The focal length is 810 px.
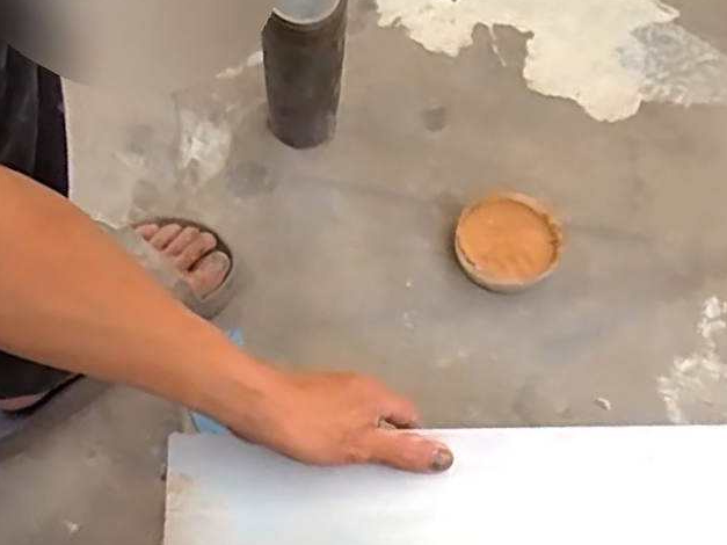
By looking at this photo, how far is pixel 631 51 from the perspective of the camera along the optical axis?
85.7 centimetres

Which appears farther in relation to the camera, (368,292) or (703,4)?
(703,4)

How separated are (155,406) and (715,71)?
66.2 cm

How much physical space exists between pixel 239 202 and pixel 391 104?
0.184 m

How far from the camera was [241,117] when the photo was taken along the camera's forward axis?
81.3cm

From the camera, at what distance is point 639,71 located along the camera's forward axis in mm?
851

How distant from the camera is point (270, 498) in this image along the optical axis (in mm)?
519

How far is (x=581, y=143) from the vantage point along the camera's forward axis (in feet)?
2.706

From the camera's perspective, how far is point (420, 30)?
0.854 meters

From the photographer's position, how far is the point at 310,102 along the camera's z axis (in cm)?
72.0

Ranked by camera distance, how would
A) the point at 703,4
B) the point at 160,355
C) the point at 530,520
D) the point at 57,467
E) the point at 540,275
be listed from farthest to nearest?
1. the point at 703,4
2. the point at 540,275
3. the point at 57,467
4. the point at 530,520
5. the point at 160,355

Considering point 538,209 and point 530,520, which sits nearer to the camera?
point 530,520

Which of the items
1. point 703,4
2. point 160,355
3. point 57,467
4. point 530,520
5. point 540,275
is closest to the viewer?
point 160,355

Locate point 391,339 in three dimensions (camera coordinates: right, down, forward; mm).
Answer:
(26, 62, 757)

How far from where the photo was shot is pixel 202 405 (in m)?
0.465

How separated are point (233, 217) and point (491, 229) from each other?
247mm

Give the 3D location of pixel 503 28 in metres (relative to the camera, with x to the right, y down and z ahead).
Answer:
(0.149, -0.260, 0.863)

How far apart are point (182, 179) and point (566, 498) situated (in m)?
0.467

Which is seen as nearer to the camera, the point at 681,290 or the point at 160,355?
the point at 160,355

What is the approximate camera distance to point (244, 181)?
2.610 ft

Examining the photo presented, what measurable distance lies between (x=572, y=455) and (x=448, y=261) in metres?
0.281

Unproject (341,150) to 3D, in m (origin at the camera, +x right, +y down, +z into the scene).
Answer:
(-0.022, -0.121, 0.801)

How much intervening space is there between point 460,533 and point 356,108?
1.482ft
